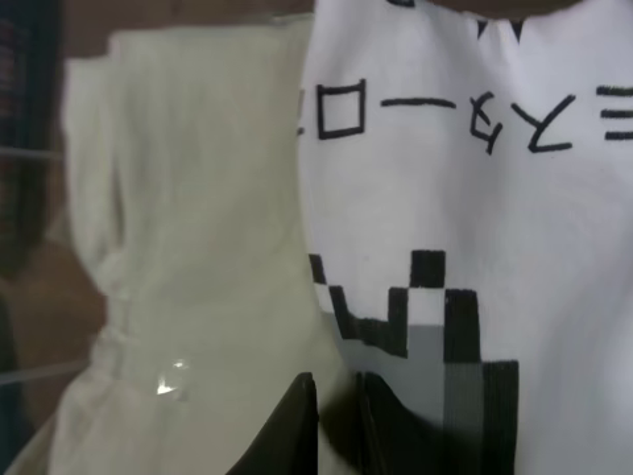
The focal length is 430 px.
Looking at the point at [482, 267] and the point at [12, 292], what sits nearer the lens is the point at [482, 267].
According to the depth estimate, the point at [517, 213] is nine centimetres from the camera.
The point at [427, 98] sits nine centimetres from the camera.
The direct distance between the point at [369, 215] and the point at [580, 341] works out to five centimetres.
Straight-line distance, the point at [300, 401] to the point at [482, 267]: four centimetres.
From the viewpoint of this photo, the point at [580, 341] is nine centimetres away.
